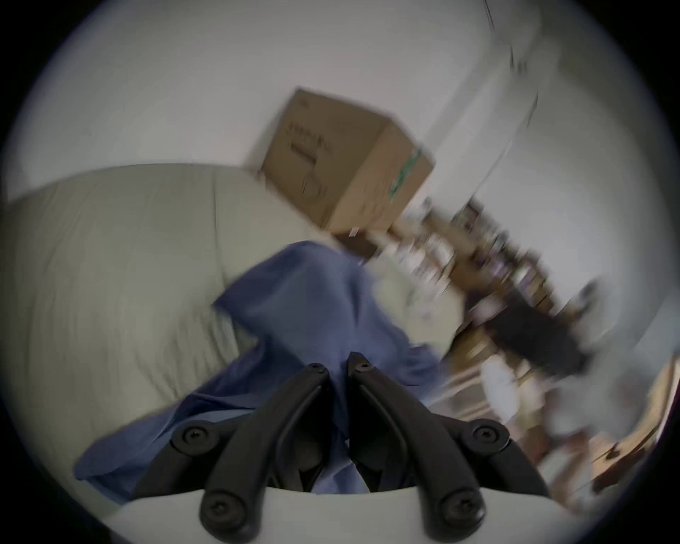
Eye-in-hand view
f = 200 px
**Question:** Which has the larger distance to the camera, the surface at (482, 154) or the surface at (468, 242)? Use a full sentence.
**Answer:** Between the surface at (482, 154) and the surface at (468, 242), the greater distance from the camera belongs to the surface at (482, 154).

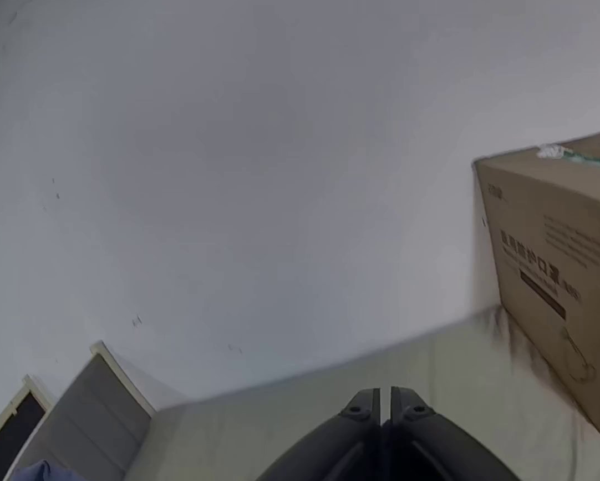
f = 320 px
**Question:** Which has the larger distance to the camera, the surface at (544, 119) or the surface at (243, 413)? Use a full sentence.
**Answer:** Between the surface at (544, 119) and the surface at (243, 413), the greater distance from the camera belongs to the surface at (243, 413).

